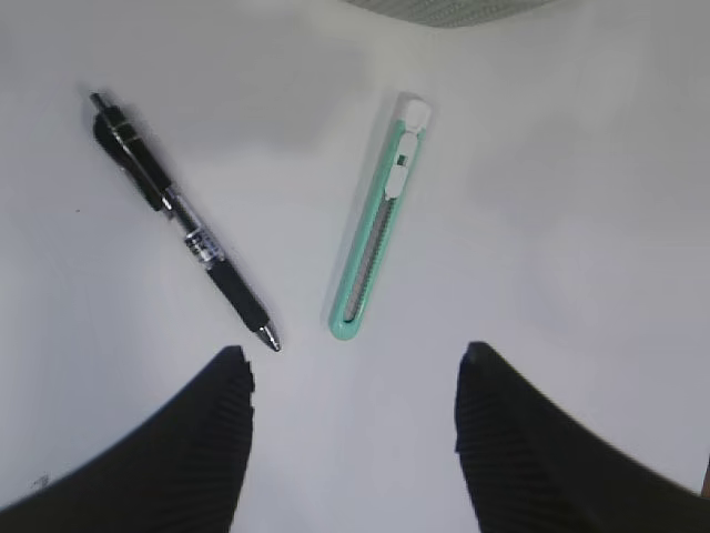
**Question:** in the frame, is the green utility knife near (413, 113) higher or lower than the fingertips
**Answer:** higher

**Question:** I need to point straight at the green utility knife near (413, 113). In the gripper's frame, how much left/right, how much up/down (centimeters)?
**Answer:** right: 3.4 cm, up: 2.0 cm

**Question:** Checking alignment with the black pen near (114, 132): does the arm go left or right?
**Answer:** left

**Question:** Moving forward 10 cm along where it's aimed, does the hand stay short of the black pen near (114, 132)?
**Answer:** yes

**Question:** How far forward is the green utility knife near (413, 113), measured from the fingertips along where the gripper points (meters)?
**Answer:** 0.177 m

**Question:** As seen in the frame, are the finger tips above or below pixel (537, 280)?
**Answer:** below

